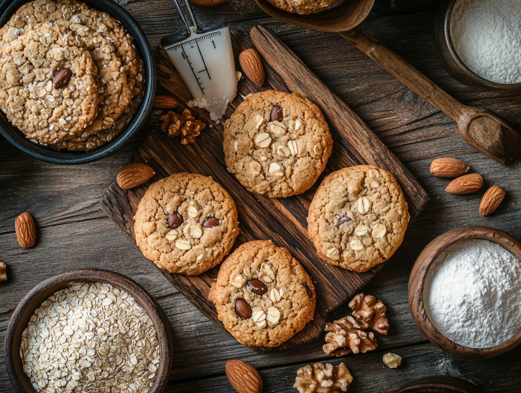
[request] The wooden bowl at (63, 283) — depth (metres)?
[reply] Estimated at 0.403 meters.
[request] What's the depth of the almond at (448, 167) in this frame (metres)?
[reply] The almond at (448, 167) sits about 0.432 meters away.
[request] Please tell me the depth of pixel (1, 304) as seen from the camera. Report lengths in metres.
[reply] Estimated at 0.441 meters.
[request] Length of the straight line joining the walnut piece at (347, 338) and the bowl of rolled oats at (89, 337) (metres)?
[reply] My estimate is 0.165 meters.
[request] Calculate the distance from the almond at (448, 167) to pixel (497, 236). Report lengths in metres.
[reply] That's roughly 0.056 meters.
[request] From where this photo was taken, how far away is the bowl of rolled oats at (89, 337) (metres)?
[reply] That's 0.403 meters.
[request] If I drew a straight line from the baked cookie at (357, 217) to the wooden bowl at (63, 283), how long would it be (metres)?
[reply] approx 0.189 meters
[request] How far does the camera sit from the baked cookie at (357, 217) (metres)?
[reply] Maybe 0.419 meters.
